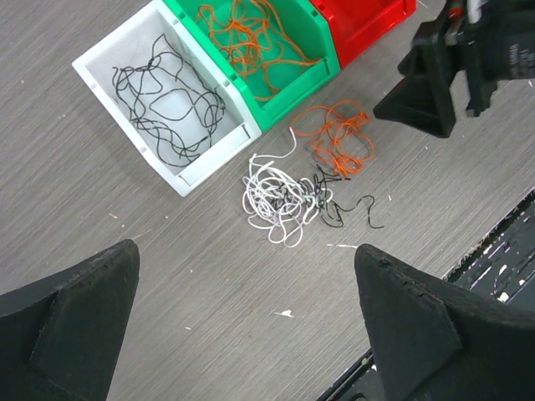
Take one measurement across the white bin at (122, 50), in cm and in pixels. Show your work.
Actual span ~ 18.5 cm
Opposite edges: (115, 30), (223, 164)
Span in the image = sqrt((223 - 115)**2 + (164 - 30)**2) = 172 px
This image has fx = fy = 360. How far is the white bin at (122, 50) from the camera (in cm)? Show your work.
Distance = focal length * actual span / span in the image = 360 * 18.5 / 172 = 38.7 cm
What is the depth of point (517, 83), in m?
0.455
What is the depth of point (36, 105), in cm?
46.2
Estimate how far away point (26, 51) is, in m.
0.467
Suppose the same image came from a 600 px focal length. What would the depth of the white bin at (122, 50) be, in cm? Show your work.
Distance = focal length * actual span / span in the image = 600 * 18.5 / 172 = 64.5 cm
